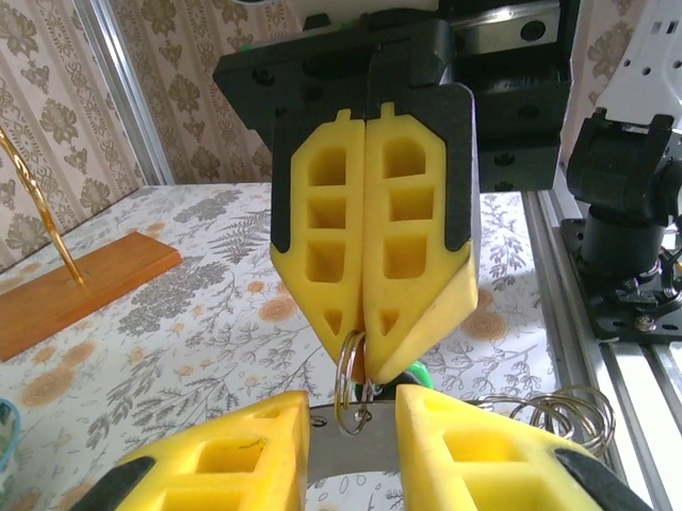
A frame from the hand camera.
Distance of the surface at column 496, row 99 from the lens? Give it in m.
0.121m

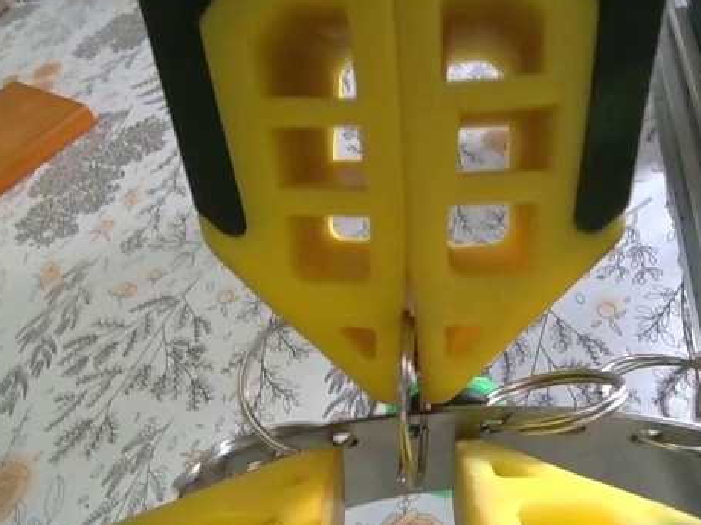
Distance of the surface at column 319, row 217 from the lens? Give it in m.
0.080m

